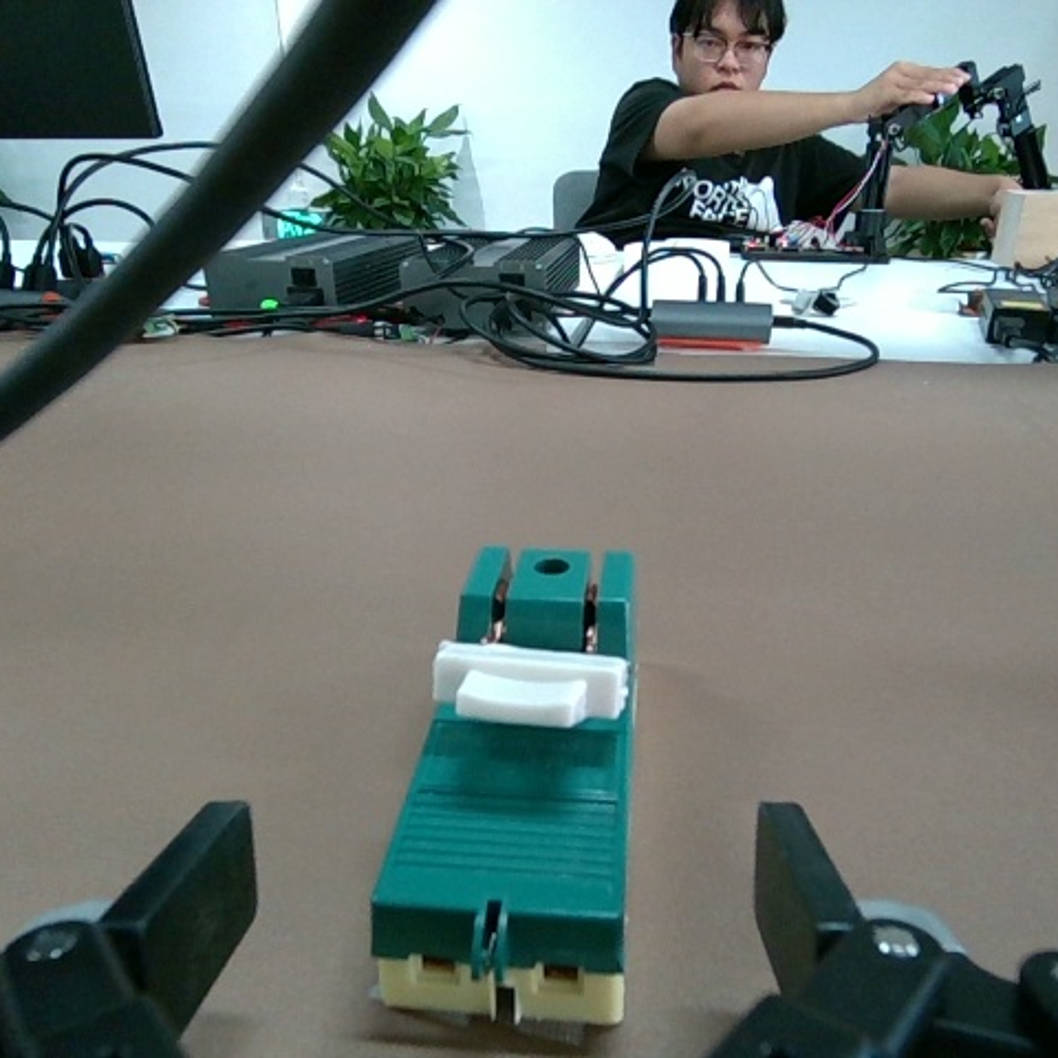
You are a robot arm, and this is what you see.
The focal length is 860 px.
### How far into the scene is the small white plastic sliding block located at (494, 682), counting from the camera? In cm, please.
Estimated at 16.6cm.

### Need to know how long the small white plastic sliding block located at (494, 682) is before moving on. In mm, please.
38mm end to end.

